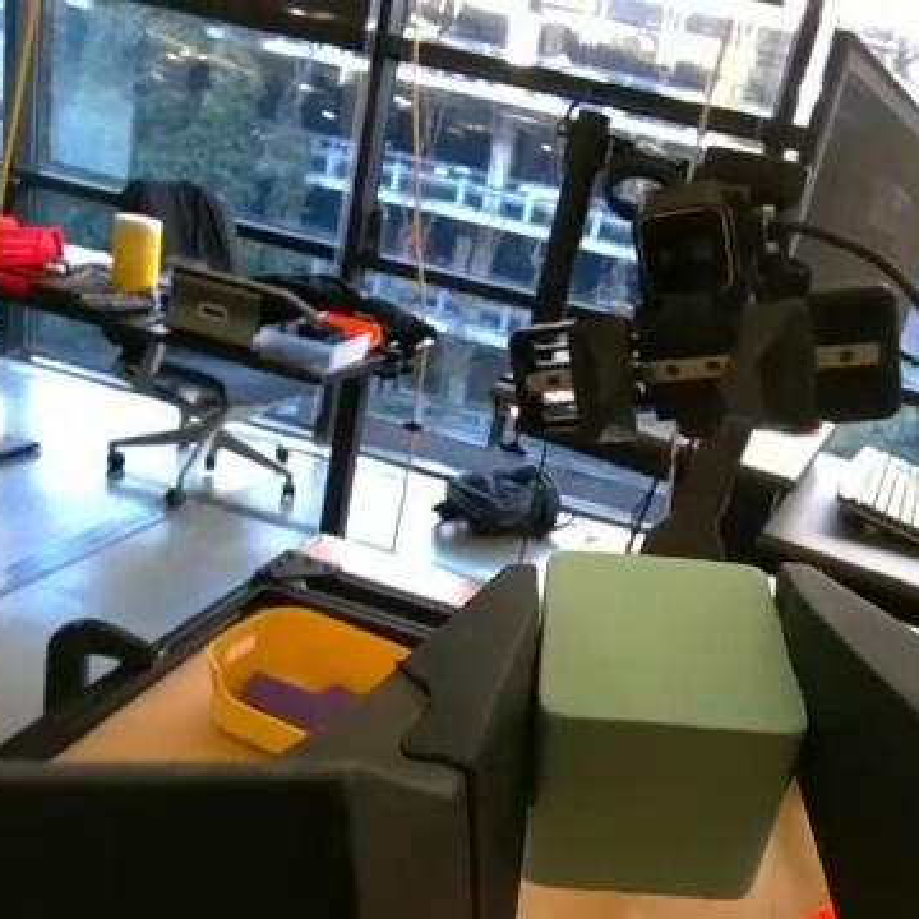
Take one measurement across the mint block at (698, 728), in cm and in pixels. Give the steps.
Physical span ≈ 2.8 cm
Edge pixels: (536, 717), (801, 735)
Span in pixels = sqrt((801 - 536)^2 + (735 - 717)^2) = 266 px
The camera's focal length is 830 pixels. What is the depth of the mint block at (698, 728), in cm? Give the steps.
Distance from the camera = focal length * physical span / span in pixels = 830 * 2.8 / 266 = 8.7 cm
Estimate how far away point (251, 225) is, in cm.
367.2
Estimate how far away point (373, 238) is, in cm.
361.6
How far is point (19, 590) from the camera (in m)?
2.311
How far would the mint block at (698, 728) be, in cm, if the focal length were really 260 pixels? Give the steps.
Distance from the camera = focal length * physical span / span in pixels = 260 * 2.8 / 266 = 2.7 cm
